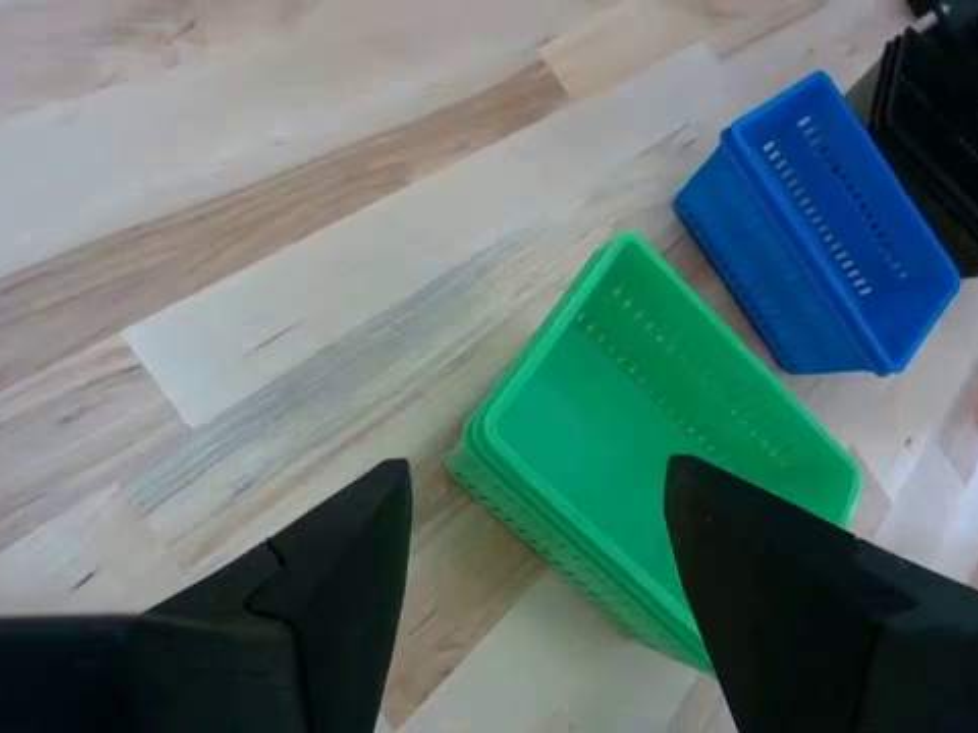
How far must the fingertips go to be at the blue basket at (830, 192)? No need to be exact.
about 39 cm

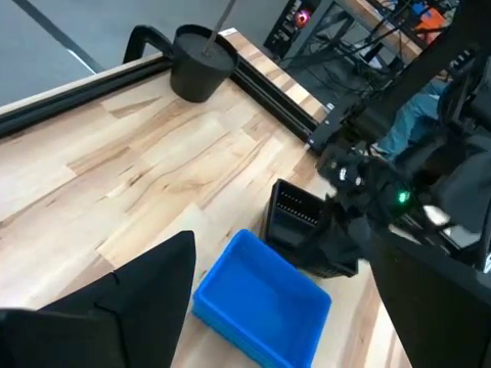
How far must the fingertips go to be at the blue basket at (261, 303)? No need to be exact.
about 37 cm

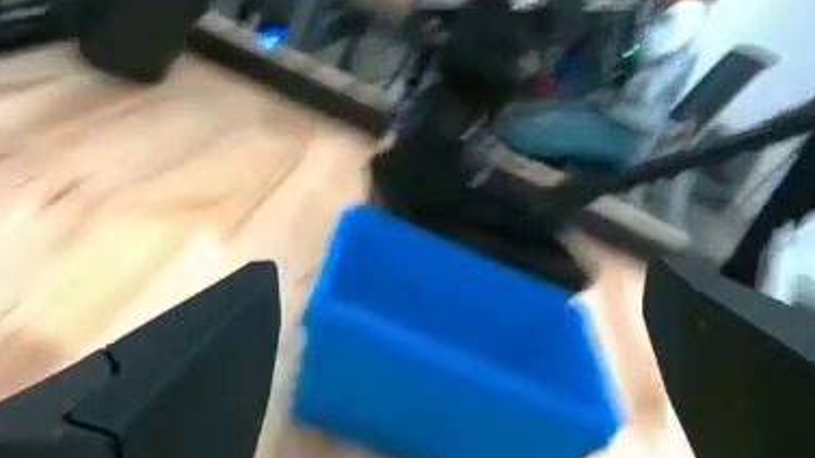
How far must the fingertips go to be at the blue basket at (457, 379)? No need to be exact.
about 20 cm

